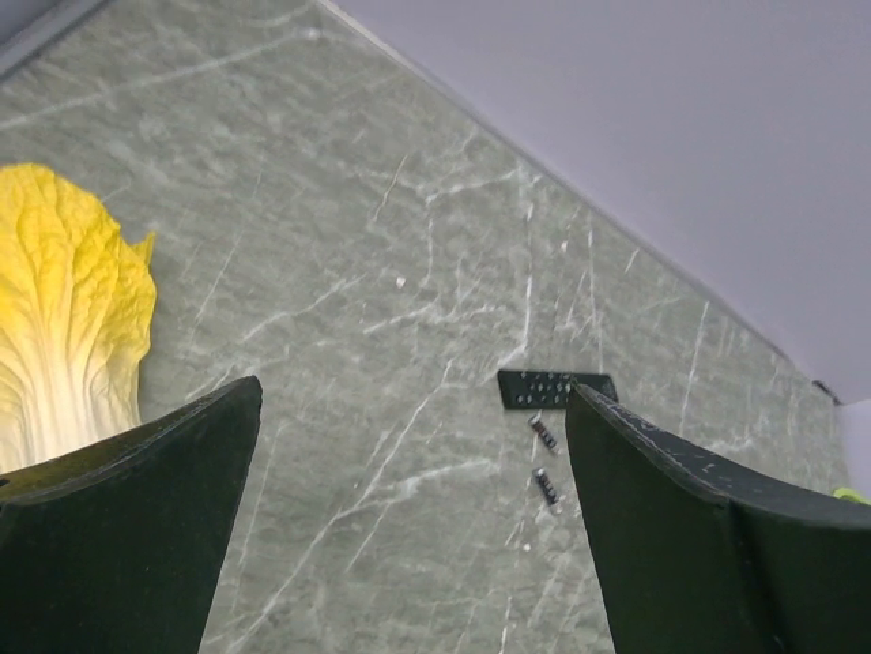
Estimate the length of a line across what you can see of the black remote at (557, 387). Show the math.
Actual span: about 3.5 cm
Edge pixels: (557, 372), (557, 408)
Span in the image = 408 - 372 = 36 px
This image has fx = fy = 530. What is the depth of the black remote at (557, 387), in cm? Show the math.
Distance from the camera = focal length * actual span / span in the image = 530 * 3.5 / 36 = 51.5 cm
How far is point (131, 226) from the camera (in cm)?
38.3
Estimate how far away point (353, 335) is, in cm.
44.6
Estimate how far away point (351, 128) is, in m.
0.538
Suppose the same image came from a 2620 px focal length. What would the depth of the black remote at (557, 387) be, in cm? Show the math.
Distance from the camera = focal length * actual span / span in the image = 2620 * 3.5 / 36 = 254.7 cm
